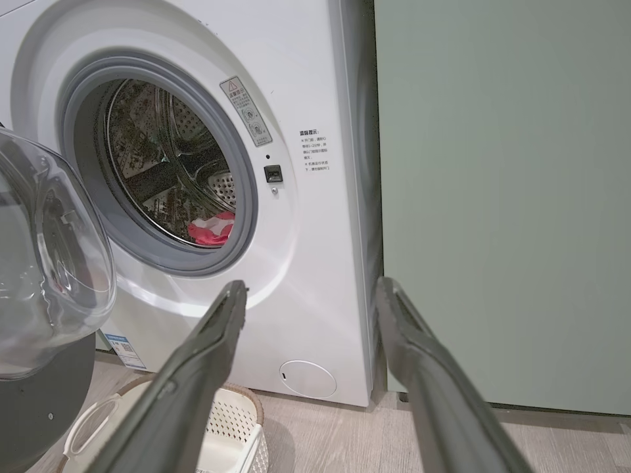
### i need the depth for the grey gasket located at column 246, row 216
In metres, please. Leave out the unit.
0.462

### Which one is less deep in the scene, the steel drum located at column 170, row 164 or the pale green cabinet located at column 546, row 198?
pale green cabinet

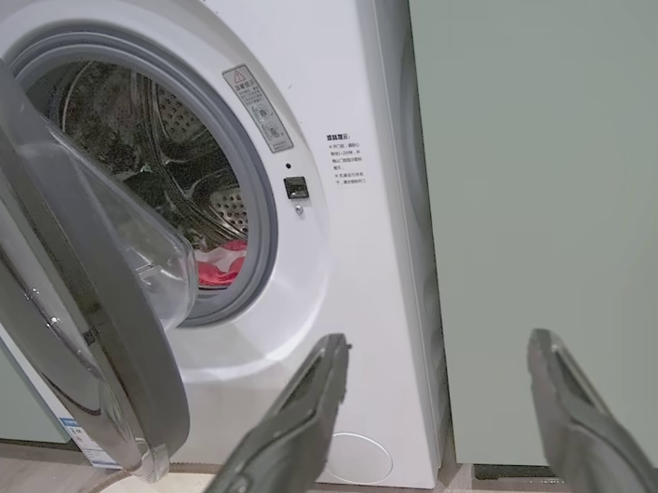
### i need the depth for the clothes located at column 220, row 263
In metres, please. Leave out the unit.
0.729

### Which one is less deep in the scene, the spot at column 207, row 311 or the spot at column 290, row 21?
spot at column 290, row 21

